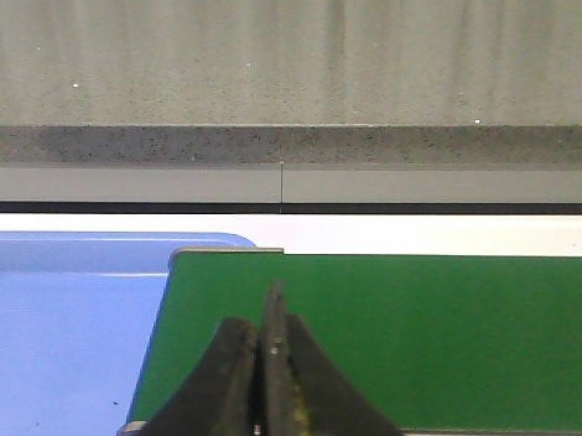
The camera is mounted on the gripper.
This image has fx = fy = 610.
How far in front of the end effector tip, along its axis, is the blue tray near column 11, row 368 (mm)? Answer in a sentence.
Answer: The forward distance from the fingertips along the gripper's axis to the blue tray near column 11, row 368 is 259 mm.
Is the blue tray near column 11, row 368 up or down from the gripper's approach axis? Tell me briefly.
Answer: It's down.
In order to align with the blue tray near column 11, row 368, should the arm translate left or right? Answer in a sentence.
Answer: In this image, the blue tray near column 11, row 368 sits on the gripper's left.
